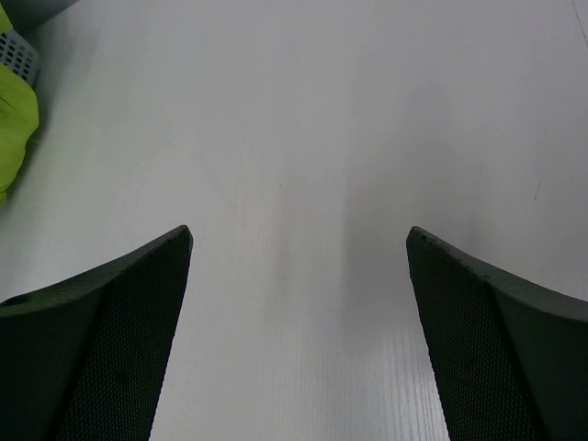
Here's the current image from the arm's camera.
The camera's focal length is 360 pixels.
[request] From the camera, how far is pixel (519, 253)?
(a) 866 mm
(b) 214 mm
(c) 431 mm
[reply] b
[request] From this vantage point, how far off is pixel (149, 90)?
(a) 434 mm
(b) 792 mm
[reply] a
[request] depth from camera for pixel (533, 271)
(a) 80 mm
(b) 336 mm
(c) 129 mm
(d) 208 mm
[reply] d
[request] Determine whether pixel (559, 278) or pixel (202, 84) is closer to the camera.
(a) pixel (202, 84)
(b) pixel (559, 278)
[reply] b
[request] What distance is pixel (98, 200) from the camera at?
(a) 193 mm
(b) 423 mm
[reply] b
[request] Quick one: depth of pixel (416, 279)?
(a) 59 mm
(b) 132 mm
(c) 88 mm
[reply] b
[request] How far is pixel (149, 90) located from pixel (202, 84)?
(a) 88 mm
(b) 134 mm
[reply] a
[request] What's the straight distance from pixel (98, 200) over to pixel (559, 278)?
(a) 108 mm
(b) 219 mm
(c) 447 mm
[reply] c
